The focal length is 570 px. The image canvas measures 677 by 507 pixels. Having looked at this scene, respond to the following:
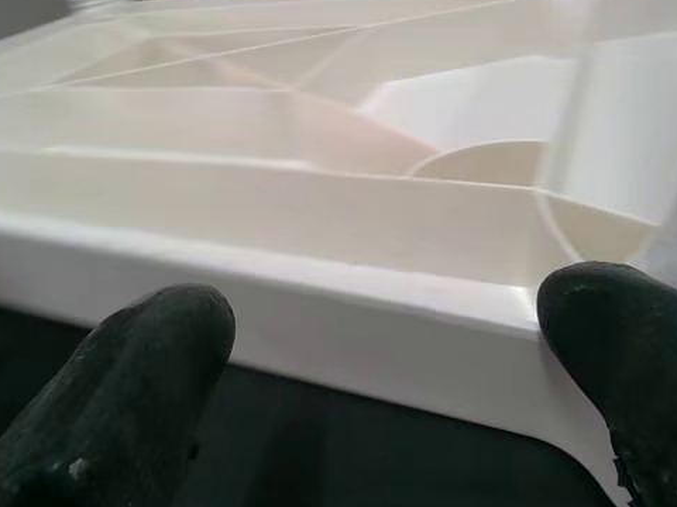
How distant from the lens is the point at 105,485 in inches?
2.37

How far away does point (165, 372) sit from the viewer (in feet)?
0.246

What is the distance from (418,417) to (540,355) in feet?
0.133

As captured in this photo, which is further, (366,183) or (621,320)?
(366,183)

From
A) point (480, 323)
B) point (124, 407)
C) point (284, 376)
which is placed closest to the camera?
point (124, 407)

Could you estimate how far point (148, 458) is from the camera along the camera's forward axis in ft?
0.222

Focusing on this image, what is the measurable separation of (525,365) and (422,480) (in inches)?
1.46

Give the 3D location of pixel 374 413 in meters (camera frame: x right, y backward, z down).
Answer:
(0.009, -0.143, 0.040)

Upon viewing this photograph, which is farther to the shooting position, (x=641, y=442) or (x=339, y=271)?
(x=339, y=271)

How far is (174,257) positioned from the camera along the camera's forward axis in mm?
144

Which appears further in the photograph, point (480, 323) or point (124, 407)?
point (480, 323)

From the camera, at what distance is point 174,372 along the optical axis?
7.7 centimetres

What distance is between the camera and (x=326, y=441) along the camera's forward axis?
0.464ft

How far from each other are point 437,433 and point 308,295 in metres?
0.046

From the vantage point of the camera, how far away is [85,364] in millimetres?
69

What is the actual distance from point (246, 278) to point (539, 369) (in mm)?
68

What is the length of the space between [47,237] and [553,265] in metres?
0.137

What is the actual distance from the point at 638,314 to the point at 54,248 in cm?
15.3

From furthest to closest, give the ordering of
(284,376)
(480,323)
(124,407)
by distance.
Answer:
1. (284,376)
2. (480,323)
3. (124,407)

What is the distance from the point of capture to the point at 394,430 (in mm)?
139

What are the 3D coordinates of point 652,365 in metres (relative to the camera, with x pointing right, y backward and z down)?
(0.040, -0.072, 0.014)

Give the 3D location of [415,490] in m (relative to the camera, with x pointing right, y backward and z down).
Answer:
(0.017, -0.127, 0.053)

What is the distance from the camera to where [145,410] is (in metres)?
0.068
